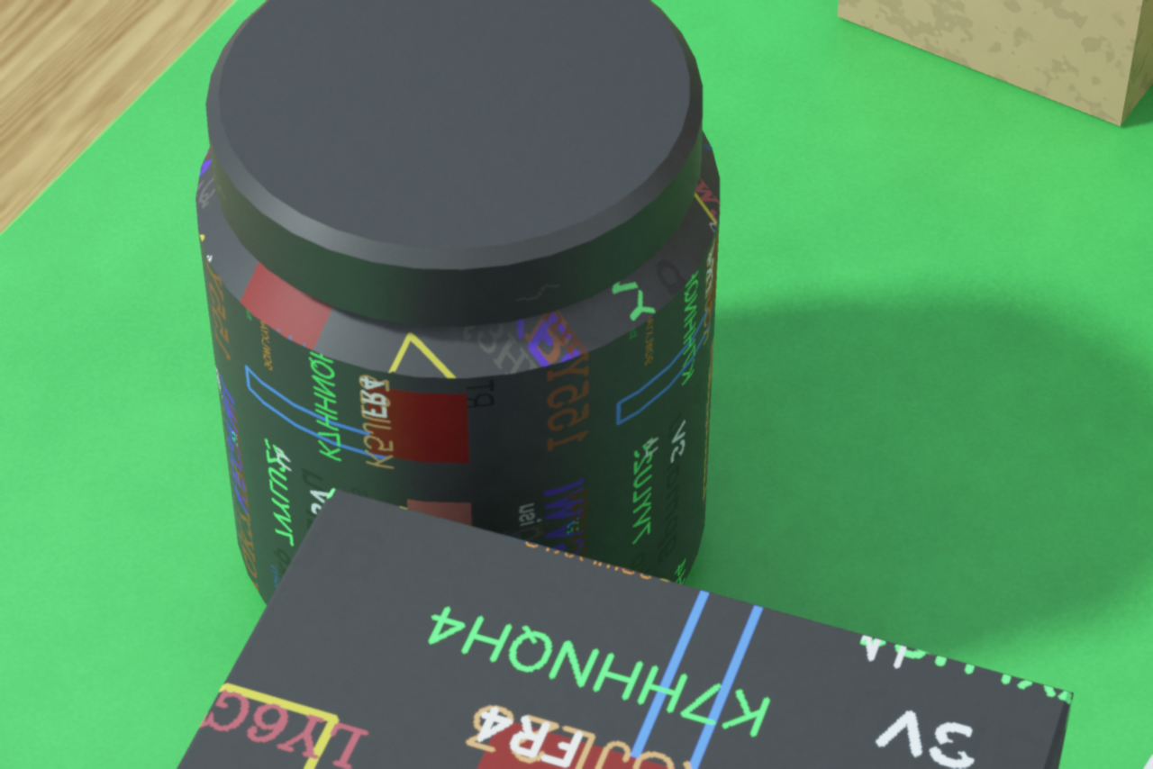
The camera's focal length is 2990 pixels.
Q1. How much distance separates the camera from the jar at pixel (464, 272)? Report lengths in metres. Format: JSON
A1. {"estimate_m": 0.40}

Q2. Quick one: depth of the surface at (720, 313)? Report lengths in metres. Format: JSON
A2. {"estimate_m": 0.53}

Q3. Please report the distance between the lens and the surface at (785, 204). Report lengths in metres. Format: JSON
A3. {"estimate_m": 0.55}

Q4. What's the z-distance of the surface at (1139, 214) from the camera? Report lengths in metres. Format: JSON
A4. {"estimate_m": 0.55}

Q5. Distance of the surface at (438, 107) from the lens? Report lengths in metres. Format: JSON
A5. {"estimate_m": 0.42}

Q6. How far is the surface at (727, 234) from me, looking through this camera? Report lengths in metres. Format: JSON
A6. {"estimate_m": 0.54}

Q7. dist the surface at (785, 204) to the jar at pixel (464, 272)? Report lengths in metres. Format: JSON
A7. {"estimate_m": 0.16}

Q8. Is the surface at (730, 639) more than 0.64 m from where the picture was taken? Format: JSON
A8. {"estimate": false}

